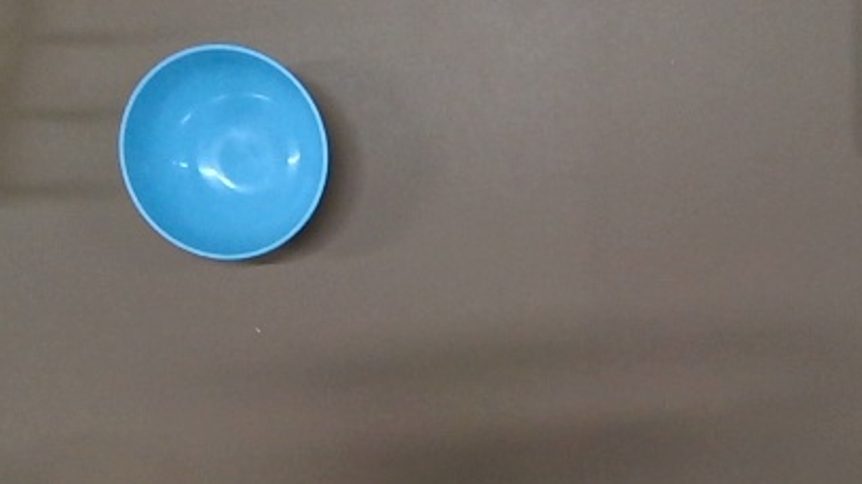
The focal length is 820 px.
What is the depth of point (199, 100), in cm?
54.1
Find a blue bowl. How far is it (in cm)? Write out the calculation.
Position in the image: (225, 157)
Edge pixels: (225, 45), (225, 258)
Size in pixels = 258 - 45 = 213 px
Actual size ≈ 13.6 cm
Depth = focal length × actual size / size in pixels = 820 × 13.6 / 213 = 52.4 cm
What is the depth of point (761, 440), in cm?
59.4
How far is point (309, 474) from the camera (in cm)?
61.1
